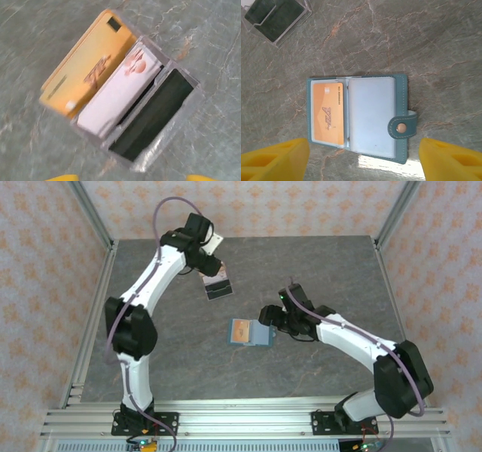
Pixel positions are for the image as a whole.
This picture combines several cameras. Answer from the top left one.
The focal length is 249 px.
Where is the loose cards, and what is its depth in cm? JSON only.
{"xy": [119, 87], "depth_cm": 21.8}
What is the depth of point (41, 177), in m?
0.27
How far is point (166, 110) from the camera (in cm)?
22.2
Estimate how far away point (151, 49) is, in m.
0.22
